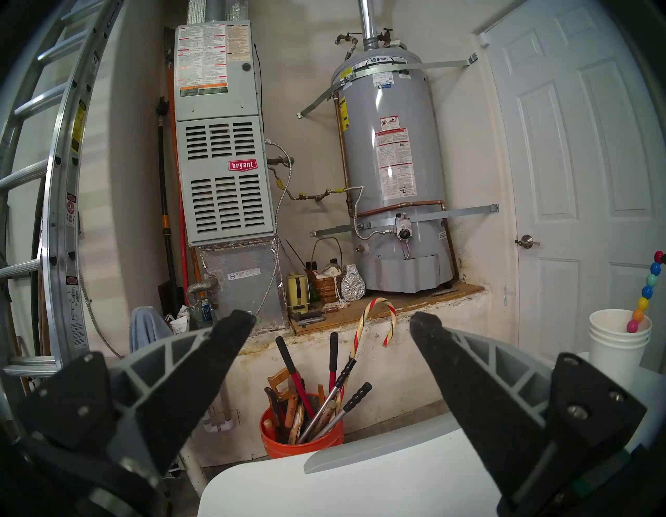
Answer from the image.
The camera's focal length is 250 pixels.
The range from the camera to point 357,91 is 138 centimetres.
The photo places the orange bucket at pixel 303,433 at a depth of 93 centimetres.
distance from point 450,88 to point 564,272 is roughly 122 centimetres
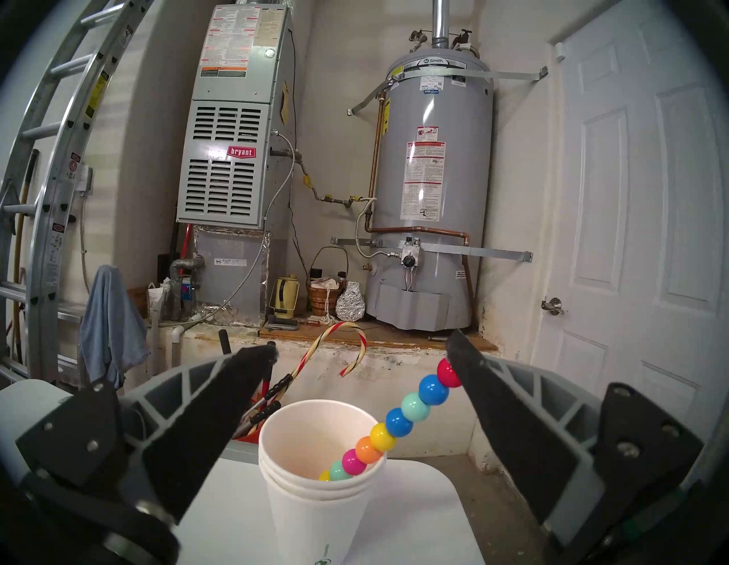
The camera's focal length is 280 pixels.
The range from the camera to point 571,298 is 96 centimetres.
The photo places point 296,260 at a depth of 185 centimetres.
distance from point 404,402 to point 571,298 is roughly 110 centimetres
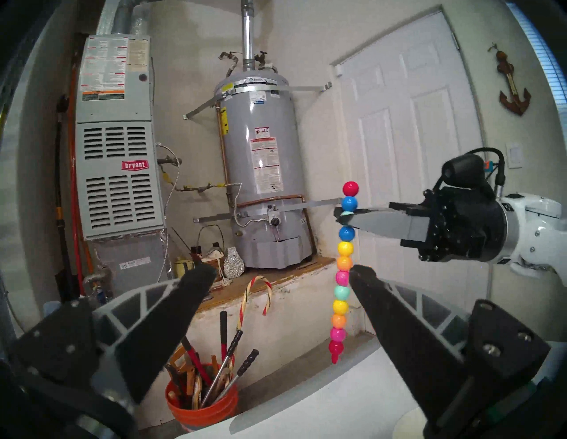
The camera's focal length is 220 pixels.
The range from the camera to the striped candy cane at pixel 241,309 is 101 centimetres.
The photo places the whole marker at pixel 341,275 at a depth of 22 centimetres.
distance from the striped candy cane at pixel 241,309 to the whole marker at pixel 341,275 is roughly 90 centimetres
